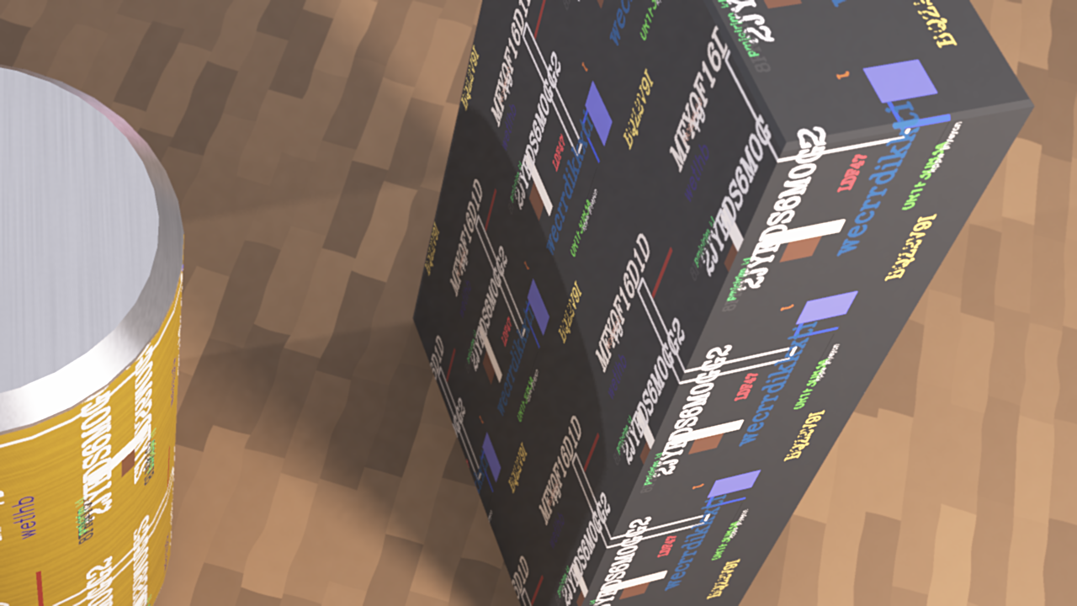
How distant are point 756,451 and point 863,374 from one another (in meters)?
0.024

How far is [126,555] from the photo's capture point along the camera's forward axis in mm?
345

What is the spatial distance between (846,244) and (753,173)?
2.6cm

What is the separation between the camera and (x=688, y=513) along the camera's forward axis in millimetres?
344

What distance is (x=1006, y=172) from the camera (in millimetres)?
496

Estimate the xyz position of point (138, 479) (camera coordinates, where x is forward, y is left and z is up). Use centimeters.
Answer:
(32.8, 6.9, -3.0)

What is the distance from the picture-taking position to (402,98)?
1.555 ft

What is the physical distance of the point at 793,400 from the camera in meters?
0.319

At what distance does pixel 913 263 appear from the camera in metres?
0.293

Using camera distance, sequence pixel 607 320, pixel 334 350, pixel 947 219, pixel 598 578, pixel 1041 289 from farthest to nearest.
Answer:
pixel 1041 289 → pixel 334 350 → pixel 598 578 → pixel 607 320 → pixel 947 219

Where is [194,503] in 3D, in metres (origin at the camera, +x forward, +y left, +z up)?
(0.401, 0.072, -0.042)

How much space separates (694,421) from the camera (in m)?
0.313

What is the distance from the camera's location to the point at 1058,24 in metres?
0.531

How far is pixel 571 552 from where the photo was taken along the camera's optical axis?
363 mm

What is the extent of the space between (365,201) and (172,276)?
0.152 meters

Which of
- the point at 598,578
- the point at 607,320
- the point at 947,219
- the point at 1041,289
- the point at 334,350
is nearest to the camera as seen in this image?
the point at 947,219

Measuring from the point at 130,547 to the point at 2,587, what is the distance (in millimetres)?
28

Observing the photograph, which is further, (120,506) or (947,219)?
(120,506)

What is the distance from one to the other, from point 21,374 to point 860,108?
129mm

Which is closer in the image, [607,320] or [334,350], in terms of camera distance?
[607,320]

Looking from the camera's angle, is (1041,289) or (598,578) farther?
(1041,289)

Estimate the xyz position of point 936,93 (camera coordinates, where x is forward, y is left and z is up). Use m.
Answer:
(0.263, -0.055, 0.029)

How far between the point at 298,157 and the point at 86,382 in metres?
0.175
